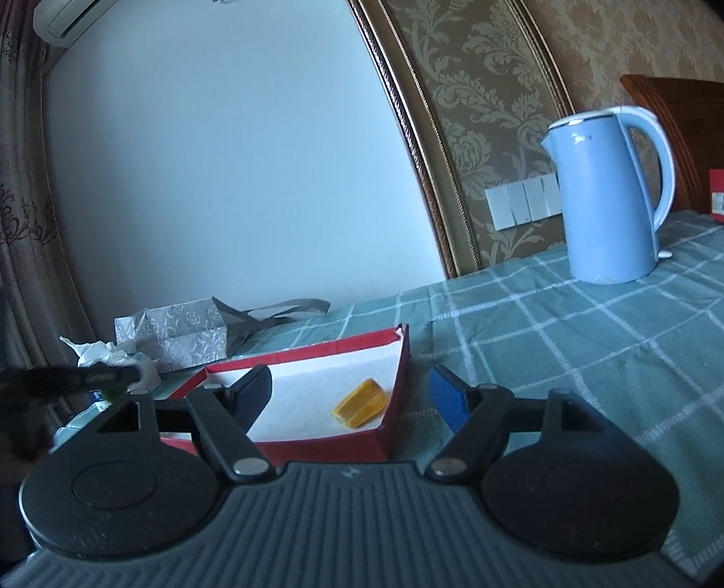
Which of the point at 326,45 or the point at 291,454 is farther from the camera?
the point at 326,45

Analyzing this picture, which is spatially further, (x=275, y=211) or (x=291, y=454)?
(x=275, y=211)

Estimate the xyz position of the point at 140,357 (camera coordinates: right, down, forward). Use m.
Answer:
(-0.393, 0.129, 0.535)

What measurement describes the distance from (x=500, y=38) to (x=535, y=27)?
0.109 m

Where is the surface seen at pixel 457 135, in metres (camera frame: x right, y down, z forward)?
(0.222, -0.319, 0.625)

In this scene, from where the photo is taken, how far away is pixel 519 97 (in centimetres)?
57.8

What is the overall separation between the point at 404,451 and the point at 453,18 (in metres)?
0.818

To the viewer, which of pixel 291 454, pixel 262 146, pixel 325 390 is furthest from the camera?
pixel 262 146

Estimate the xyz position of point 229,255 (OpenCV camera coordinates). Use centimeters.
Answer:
(-32.6, -8.9, 86.4)

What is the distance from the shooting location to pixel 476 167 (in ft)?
2.086

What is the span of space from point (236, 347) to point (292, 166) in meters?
0.450

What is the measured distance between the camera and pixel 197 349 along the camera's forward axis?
584mm

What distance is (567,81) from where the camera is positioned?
575 millimetres

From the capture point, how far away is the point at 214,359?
0.573 m

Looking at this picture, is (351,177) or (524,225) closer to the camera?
(524,225)

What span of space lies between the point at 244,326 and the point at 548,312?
0.544 meters

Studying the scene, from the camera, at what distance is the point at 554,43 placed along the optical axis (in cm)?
55.2

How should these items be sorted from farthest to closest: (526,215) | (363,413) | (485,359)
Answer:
(526,215)
(485,359)
(363,413)

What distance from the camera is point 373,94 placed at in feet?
2.287

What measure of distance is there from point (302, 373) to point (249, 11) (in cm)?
94.1

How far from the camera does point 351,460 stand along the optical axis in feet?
0.770

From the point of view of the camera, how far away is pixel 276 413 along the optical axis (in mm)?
356

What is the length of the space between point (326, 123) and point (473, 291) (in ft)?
1.698
